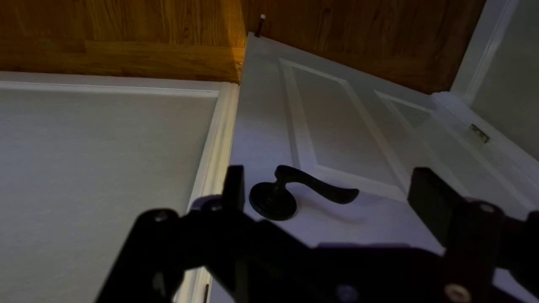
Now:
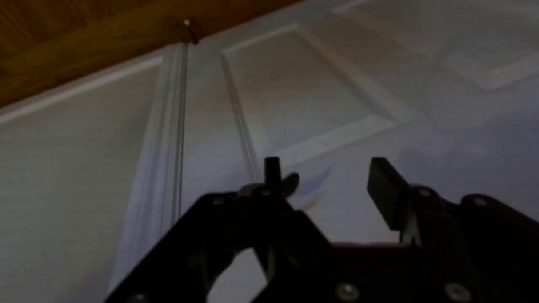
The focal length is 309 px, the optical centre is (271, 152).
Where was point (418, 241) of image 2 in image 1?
on the gripper
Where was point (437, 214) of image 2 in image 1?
on the gripper
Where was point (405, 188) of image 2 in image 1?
on the gripper
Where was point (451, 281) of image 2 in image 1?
on the gripper
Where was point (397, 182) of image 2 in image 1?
on the gripper
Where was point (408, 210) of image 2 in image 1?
on the gripper
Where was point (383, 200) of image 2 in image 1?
on the gripper
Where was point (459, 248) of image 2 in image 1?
on the gripper
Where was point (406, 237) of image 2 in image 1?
on the gripper
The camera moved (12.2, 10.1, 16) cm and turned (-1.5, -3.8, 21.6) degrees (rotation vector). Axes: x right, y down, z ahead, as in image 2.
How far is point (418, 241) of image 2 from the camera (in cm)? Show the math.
Same point in image 1: it moves with the camera, so can't triangulate
Depth by eye ≈ 9.2 cm
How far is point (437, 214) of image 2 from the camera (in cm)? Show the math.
Same point in image 1: it moves with the camera, so can't triangulate
Depth by eye ≈ 10.4 cm
